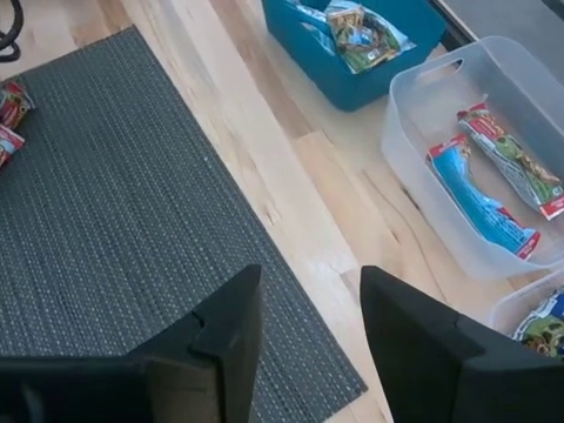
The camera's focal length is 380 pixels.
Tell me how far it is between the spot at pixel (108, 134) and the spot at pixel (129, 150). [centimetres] Around 3.4 cm
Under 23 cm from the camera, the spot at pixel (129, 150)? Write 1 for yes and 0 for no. 0
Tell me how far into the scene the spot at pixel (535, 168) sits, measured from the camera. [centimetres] Around 36.9 cm
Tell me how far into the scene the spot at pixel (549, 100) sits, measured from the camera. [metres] Around 0.361 m
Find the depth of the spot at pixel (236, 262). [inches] Around 13.9 in
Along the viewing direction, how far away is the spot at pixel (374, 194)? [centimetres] Around 38.2 cm
